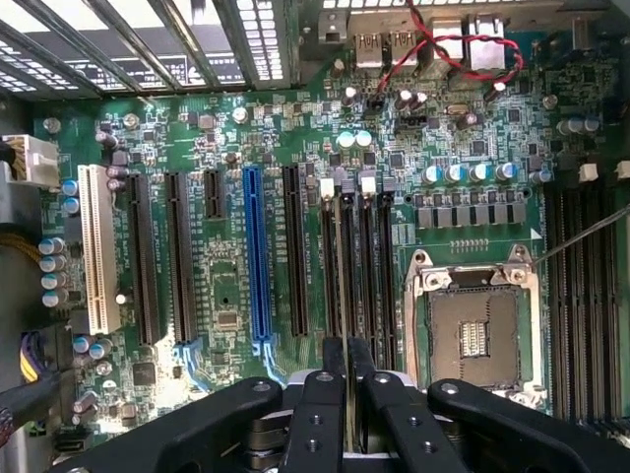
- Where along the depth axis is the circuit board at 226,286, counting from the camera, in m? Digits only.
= 0.212
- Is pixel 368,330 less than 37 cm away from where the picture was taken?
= yes
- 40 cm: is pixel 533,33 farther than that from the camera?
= no
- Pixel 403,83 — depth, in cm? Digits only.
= 21.1
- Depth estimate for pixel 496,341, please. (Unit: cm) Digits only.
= 21.6
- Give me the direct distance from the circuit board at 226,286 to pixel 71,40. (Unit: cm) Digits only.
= 12.9
